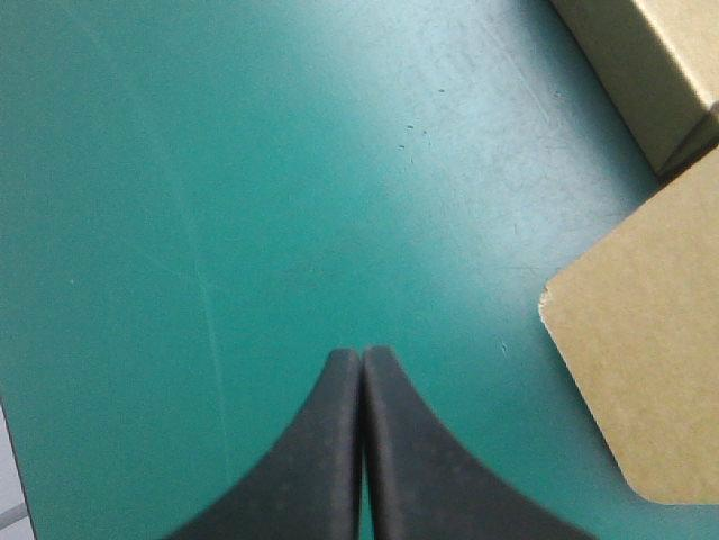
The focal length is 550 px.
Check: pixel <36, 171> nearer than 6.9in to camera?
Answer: Nope
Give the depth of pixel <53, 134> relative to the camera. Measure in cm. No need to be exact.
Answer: ~41cm
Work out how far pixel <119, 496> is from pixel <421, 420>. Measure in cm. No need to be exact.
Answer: ~35cm
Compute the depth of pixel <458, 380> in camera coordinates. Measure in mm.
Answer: ~311mm
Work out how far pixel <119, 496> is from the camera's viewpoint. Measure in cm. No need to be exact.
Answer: ~36cm
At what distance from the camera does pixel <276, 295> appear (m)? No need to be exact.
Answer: ~0.35m
